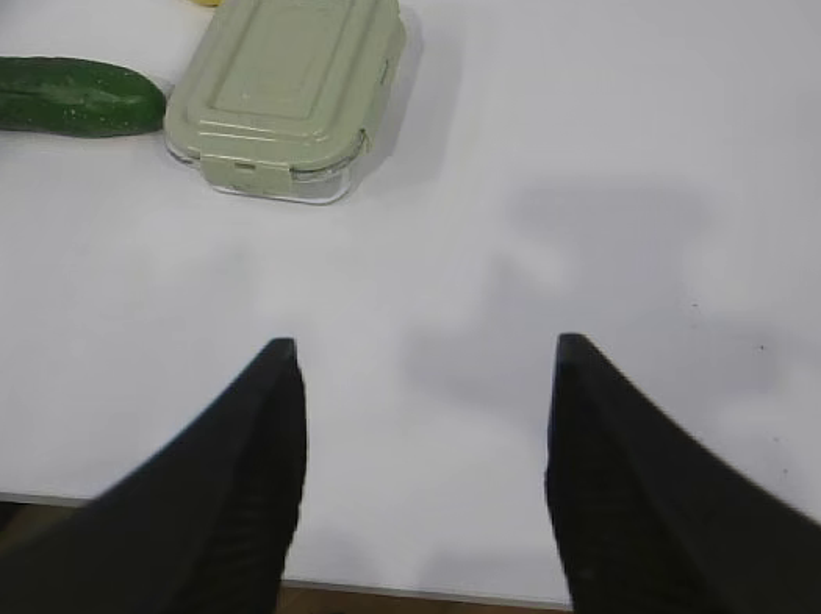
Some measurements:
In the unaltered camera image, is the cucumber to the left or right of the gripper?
left
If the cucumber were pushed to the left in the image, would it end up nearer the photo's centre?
no
